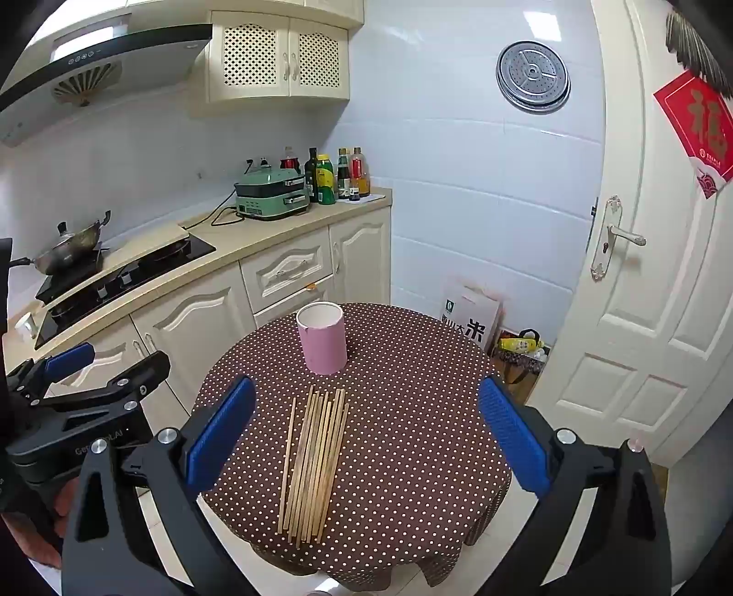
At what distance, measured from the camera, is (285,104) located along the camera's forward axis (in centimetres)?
111.0

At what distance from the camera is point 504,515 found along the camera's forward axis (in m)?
0.620

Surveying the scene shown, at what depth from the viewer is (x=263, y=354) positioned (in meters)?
0.544

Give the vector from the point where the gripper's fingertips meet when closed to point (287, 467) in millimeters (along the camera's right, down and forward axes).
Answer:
(-107, 189, 194)

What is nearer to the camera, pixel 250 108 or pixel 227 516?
pixel 227 516

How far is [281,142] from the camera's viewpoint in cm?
131.6

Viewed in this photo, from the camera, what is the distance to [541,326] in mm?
1046

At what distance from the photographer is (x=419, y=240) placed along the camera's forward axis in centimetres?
130.4

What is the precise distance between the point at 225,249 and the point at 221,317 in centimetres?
22.6

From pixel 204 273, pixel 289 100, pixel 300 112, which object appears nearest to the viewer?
pixel 204 273

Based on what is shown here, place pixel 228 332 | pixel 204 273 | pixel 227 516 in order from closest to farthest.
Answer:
pixel 227 516
pixel 204 273
pixel 228 332

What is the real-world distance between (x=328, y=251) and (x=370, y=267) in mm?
304

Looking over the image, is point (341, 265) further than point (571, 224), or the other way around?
point (341, 265)

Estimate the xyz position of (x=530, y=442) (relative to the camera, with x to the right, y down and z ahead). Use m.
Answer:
(0.052, 0.045, 0.070)

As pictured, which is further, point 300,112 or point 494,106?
point 300,112

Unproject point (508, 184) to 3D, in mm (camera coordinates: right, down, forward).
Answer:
(541, -440, 916)

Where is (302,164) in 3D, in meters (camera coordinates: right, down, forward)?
(-0.365, -0.774, 1.462)

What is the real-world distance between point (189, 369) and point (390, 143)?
4.088 feet

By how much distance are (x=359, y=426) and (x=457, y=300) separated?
0.836 metres

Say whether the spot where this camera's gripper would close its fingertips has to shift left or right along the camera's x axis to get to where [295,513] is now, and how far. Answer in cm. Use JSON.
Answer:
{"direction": "left", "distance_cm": 8.6}

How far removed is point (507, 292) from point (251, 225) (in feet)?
3.561

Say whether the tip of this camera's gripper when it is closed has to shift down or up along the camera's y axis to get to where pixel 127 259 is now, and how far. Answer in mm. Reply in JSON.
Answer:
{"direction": "up", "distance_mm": 164}

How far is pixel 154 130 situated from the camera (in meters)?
0.800

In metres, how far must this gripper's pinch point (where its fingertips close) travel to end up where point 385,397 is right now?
0.344

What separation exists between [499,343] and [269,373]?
3.192 feet

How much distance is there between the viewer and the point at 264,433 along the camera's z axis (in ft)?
1.240

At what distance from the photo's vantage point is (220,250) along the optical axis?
819mm
